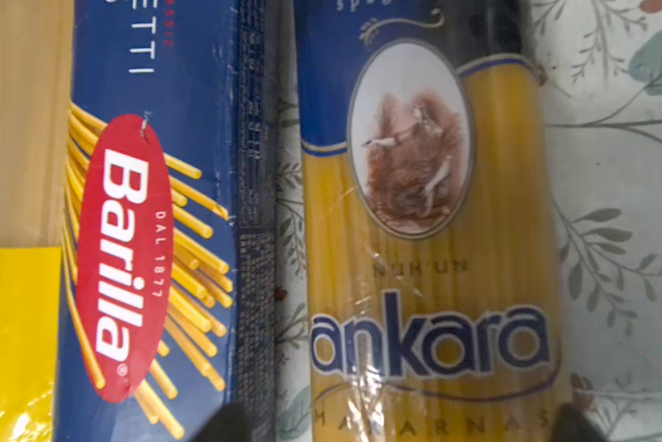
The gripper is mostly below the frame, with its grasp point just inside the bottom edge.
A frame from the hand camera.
Is the pointing axis of your fingers within 0.042 meters of the ankara bag near (x=427, y=197)? Yep.
How far is the ankara bag near (x=427, y=197) in front of your fingers, counting only the gripper's forward direction? (in meters) The ankara bag near (x=427, y=197): 0.060 meters.
